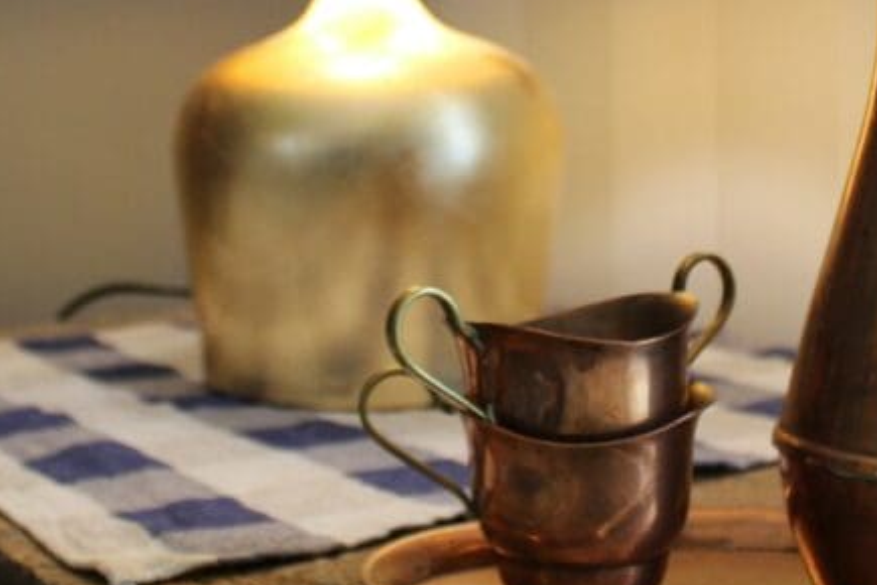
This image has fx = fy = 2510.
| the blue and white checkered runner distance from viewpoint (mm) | 1214 |
